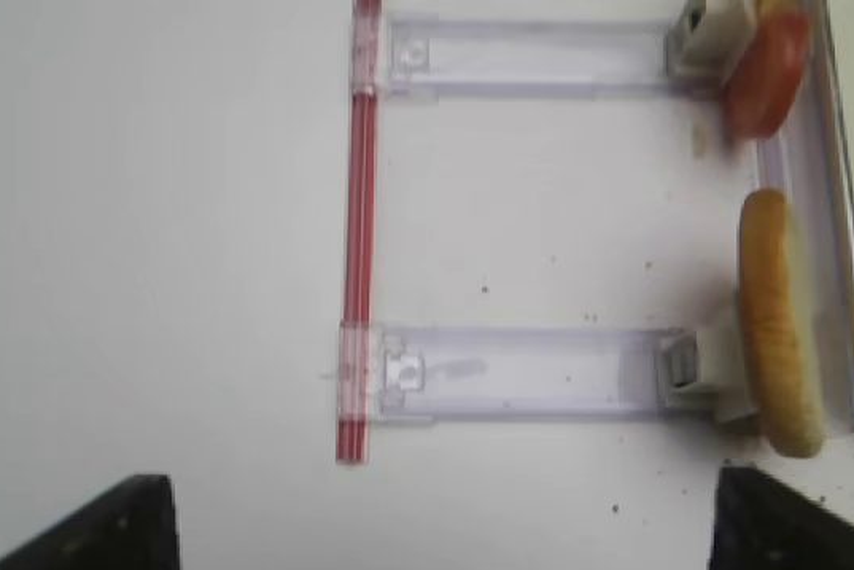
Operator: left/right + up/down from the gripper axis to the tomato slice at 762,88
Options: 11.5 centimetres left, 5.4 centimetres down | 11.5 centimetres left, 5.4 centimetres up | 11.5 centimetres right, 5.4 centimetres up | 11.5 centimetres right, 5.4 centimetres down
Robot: 11.5 centimetres right, 5.4 centimetres up
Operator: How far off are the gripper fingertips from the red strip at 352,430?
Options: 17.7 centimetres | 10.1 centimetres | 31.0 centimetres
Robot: 17.7 centimetres
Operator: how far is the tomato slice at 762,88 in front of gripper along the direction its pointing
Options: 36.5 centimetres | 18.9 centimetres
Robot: 18.9 centimetres
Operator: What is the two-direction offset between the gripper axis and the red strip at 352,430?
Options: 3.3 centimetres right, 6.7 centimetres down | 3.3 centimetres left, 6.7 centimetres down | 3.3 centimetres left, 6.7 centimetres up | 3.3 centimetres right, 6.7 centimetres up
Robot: 3.3 centimetres left, 6.7 centimetres down
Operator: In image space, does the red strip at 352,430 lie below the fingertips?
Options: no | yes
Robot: no
